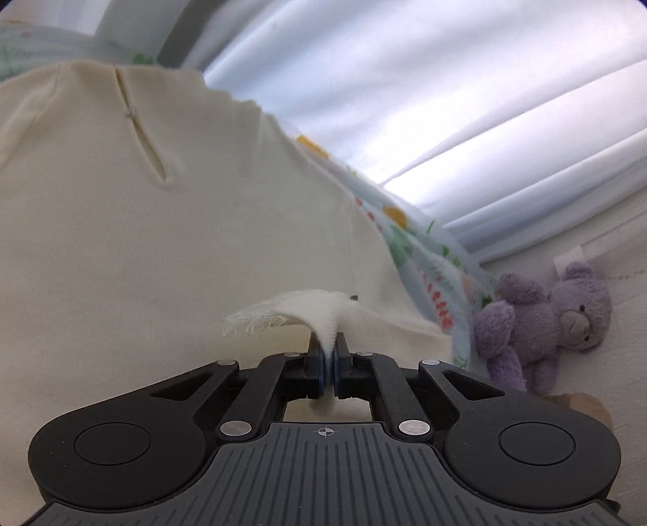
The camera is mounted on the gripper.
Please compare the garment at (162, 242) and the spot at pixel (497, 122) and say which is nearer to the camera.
the garment at (162, 242)
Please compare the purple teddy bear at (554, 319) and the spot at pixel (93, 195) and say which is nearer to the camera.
the spot at pixel (93, 195)
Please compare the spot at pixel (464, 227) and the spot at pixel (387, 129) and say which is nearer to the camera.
the spot at pixel (387, 129)
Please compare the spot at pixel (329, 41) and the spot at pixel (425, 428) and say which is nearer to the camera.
the spot at pixel (425, 428)
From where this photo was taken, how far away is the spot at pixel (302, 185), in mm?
302 millimetres
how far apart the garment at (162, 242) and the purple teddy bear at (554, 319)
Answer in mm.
673 millimetres
